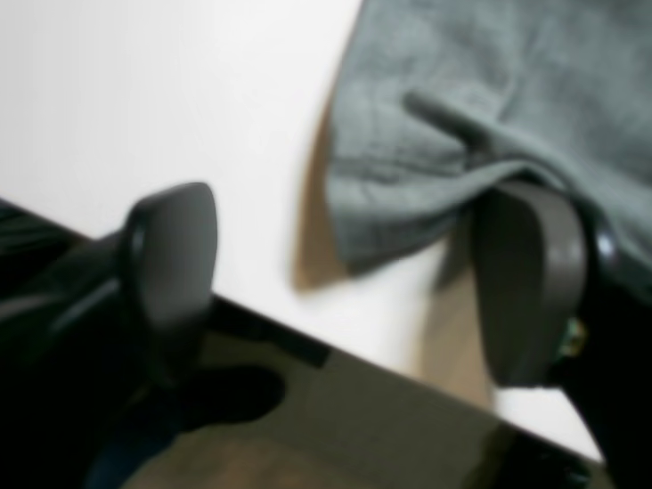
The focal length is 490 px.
depth separation pixel 436,244 to pixel 362,400 - 30.1 inches.
farther object (pixel 377,311 | pixel 430,484) - Pixel 430,484.
range to pixel 52,20 - 5.3 inches.
pixel 110,85 depth - 5.2 inches.
pixel 315,65 distance from pixel 436,244 - 2.1 inches.
pixel 377,311 to pixel 110,85 straight line - 3.6 inches.
